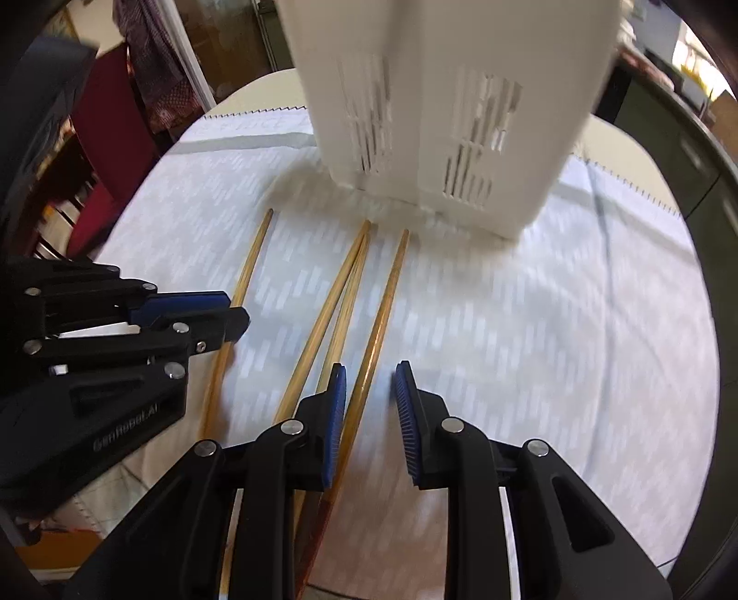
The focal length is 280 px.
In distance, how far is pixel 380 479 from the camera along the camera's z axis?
4.38 inches

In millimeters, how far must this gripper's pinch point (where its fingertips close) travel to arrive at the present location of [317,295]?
54

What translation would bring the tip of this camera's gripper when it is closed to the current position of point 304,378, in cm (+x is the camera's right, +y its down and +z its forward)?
(-3.1, -0.1, 0.4)

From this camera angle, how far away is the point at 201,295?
12.8 centimetres

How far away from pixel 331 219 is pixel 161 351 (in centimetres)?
12.6

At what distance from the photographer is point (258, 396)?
0.131 meters

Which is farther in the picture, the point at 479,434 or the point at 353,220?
the point at 353,220

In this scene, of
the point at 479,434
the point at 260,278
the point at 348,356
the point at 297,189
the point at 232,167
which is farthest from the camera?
the point at 232,167

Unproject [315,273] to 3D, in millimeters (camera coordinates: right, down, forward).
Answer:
(-28, -18, 155)

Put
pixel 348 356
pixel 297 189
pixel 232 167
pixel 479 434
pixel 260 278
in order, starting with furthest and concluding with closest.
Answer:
1. pixel 232 167
2. pixel 297 189
3. pixel 260 278
4. pixel 348 356
5. pixel 479 434

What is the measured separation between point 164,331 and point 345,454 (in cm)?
9.2

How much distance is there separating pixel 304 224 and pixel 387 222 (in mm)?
51

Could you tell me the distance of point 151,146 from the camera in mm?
826

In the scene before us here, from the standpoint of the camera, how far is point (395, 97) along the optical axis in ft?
0.329

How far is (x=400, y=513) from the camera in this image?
0.104 meters

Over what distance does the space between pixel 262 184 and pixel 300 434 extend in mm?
184

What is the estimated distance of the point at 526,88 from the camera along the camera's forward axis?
0.068 meters

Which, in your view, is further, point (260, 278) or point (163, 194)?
point (163, 194)

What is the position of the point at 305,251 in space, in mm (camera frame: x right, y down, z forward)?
(-36, -31, 162)

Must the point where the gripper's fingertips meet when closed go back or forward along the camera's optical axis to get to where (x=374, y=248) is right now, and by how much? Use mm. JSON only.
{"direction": "forward", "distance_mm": 29}

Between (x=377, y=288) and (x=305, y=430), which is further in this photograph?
(x=377, y=288)

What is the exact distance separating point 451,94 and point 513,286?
0.103 meters

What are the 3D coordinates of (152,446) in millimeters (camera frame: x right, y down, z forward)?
(-131, 86, 121)

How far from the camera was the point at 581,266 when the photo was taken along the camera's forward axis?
0.464 feet

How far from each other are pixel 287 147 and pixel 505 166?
179 millimetres

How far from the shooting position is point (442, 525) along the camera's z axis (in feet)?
0.325

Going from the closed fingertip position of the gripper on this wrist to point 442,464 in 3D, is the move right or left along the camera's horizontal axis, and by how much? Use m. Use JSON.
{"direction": "right", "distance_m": 0.019}
